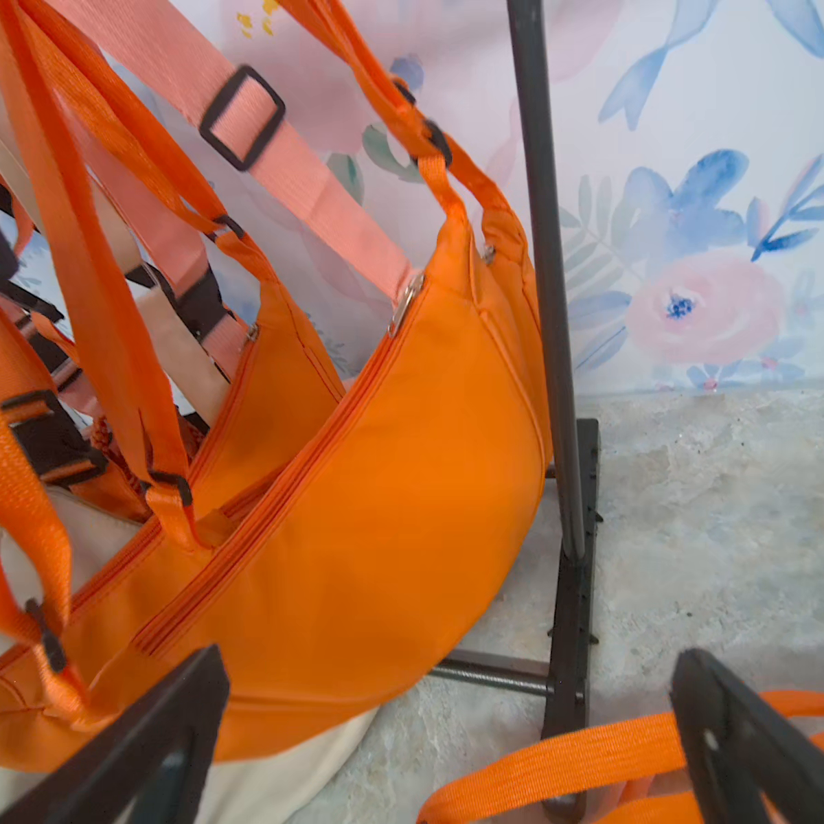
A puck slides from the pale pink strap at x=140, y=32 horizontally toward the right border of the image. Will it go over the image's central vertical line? yes
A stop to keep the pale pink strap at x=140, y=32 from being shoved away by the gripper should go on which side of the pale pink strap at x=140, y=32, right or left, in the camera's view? left
